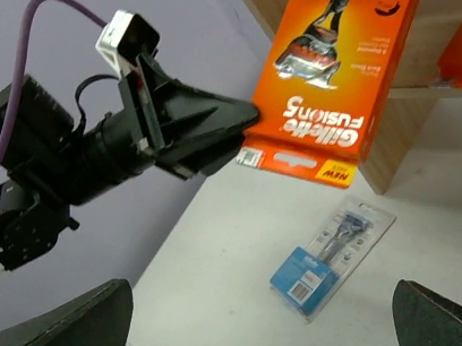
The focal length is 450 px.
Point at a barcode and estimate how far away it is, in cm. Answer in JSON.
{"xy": [248, 156], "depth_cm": 35.3}
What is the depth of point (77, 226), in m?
0.43
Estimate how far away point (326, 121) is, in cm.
32.9
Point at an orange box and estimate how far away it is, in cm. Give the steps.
Pixel: (328, 71)
Edges: (274, 40), (392, 77)
Span in pixels = sqrt((392 - 274)^2 + (77 - 40)^2) = 124 px
Physical span: about 10.0 cm
Distance from the camera = focal length * physical span / span in pixels = 450 * 10.0 / 124 = 36.3 cm
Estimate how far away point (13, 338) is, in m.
0.09
